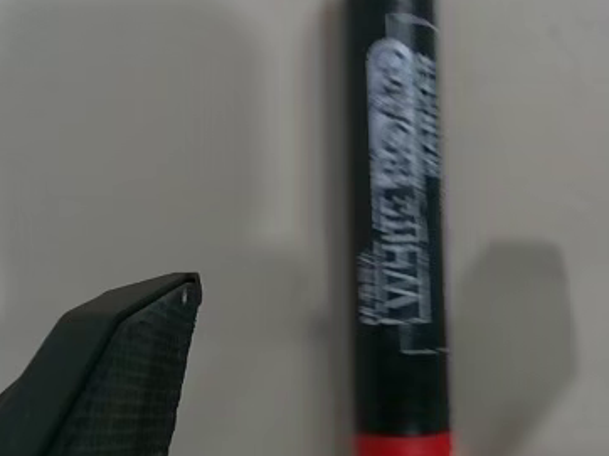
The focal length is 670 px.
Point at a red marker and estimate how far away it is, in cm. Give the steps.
Pixel: (402, 355)
Edges: (358, 277), (443, 274)
Span in pixels = sqrt((443 - 358)^2 + (277 - 274)^2) = 85 px
Physical span: about 1.5 cm
Distance from the camera = focal length * physical span / span in pixels = 670 * 1.5 / 85 = 11.8 cm
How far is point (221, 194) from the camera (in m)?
0.128
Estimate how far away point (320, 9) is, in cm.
12.9
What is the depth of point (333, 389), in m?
0.126
